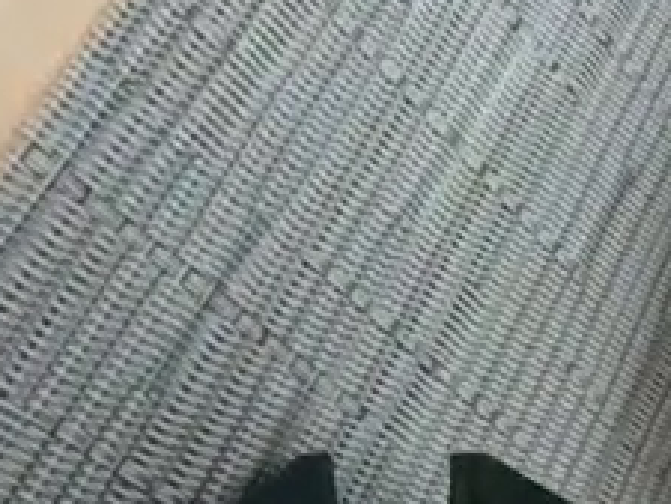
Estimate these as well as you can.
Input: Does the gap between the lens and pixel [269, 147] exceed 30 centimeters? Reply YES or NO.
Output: NO
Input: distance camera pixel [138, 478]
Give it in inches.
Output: 4.0 inches
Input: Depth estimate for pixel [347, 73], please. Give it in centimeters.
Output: 12.1 centimeters
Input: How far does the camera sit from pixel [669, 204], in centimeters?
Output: 16.0 centimeters
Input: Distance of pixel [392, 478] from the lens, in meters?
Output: 0.122 meters
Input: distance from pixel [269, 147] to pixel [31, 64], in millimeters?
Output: 29 millimeters
